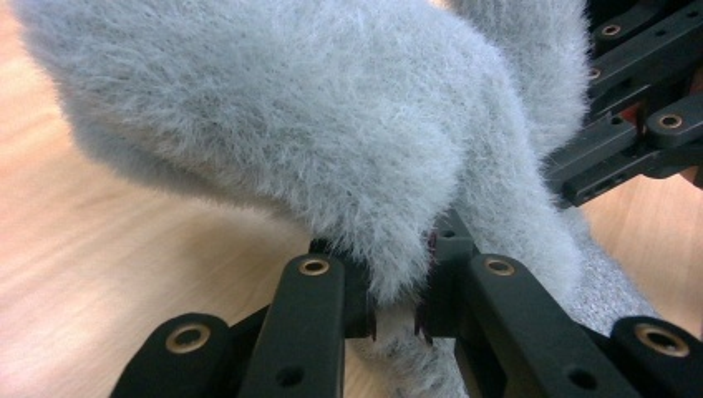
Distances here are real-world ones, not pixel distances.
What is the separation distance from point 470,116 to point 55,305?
0.646 ft

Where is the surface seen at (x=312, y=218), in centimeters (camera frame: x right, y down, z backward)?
(-0.9, 0.4, -8.2)

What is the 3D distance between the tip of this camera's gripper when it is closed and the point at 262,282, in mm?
108

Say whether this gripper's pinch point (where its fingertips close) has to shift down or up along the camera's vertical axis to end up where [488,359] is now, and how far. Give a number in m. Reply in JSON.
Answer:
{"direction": "down", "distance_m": 0.022}

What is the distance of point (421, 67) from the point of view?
0.281 ft

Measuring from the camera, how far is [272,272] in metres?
0.200

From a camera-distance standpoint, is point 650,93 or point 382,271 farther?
point 650,93

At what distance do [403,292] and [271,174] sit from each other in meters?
0.040

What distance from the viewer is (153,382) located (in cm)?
4.8

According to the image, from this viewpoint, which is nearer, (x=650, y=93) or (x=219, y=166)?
(x=219, y=166)

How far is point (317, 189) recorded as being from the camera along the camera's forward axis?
80 mm

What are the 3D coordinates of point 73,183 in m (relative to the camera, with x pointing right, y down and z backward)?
(-0.150, -0.009, -0.193)

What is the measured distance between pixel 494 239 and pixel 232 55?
77 millimetres

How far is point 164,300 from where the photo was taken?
0.179m

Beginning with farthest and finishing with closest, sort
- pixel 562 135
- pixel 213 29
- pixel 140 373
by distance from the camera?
pixel 562 135, pixel 213 29, pixel 140 373

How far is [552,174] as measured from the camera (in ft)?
0.347

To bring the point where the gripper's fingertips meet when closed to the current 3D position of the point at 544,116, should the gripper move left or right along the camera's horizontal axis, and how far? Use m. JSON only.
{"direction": "right", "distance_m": 0.044}

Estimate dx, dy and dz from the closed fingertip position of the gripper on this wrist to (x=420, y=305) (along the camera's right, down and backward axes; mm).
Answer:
(6, 17, 29)

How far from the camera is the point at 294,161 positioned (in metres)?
0.079

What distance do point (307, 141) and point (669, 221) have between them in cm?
36.5

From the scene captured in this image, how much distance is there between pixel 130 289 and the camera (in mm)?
177

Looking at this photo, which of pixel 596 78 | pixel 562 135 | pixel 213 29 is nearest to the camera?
pixel 213 29

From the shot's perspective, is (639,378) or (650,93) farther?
(650,93)

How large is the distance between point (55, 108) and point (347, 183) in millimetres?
222

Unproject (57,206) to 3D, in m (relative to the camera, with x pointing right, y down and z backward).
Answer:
(-0.153, 0.004, -0.186)

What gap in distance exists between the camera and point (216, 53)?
75 mm

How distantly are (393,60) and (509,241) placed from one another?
0.055m
